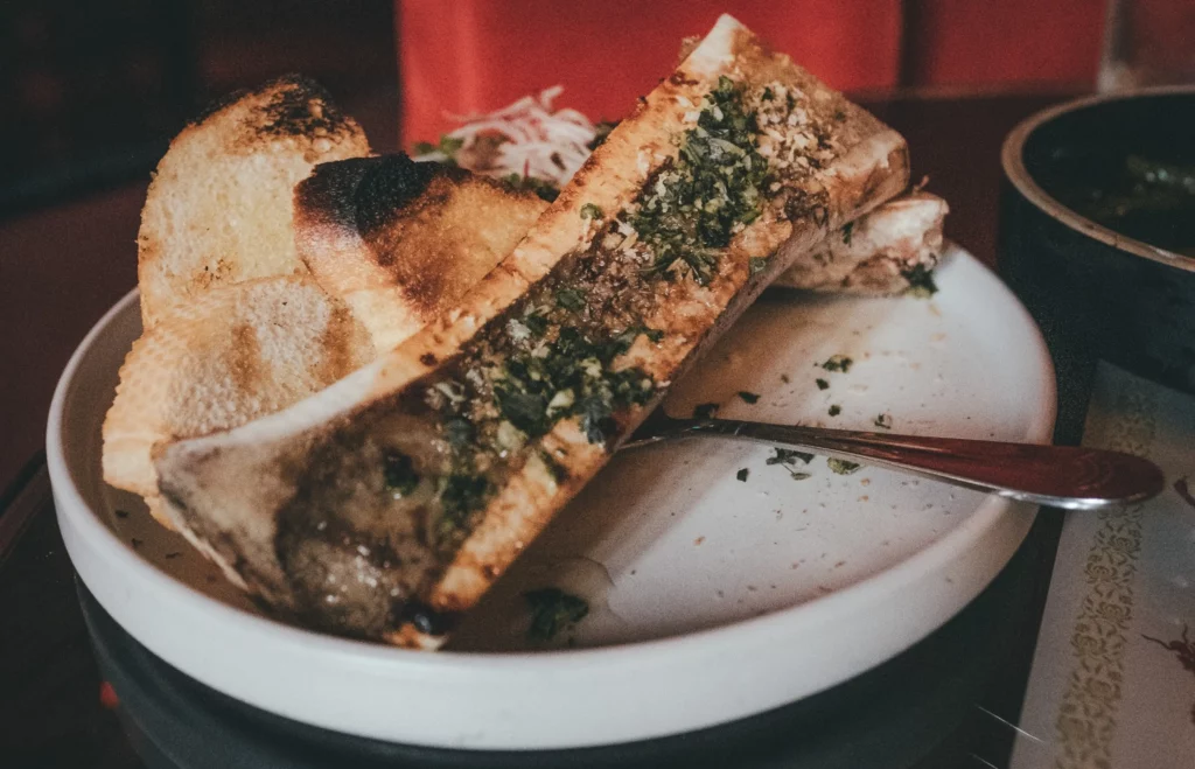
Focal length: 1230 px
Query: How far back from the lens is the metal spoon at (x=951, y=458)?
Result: Approximately 26.7 centimetres
